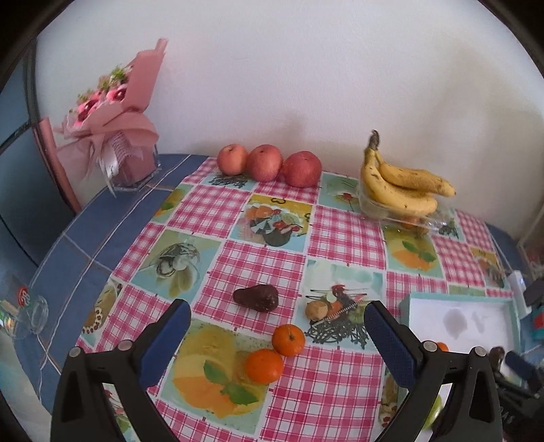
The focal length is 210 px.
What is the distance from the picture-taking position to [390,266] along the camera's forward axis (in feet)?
0.929

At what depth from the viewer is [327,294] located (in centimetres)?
26.3

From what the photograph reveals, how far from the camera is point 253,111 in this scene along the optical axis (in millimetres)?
409

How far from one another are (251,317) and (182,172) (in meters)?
0.397

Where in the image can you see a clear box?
(403,217)

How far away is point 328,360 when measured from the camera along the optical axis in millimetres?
205

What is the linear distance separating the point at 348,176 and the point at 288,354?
1.324ft

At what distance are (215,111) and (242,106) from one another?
75 mm

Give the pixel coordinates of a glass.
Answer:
(22, 314)

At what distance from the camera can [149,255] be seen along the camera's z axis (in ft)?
0.975

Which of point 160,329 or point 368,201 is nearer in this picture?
point 160,329

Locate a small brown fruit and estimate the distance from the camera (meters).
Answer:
(316,309), 0.229 meters

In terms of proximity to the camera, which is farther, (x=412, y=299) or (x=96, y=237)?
(x=96, y=237)

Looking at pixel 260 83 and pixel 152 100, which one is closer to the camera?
pixel 260 83

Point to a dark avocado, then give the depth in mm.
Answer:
(256, 298), 233 mm

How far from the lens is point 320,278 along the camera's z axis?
278mm

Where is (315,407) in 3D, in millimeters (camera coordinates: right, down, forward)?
(43, 181, 169)

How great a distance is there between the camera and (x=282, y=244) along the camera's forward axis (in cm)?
31.4

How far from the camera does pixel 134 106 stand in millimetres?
279

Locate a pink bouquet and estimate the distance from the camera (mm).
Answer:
[117, 112], 240 mm

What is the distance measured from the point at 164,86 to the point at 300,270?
1.872 ft

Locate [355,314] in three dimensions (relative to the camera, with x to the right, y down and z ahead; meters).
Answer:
(0.104, 0.097, 0.243)
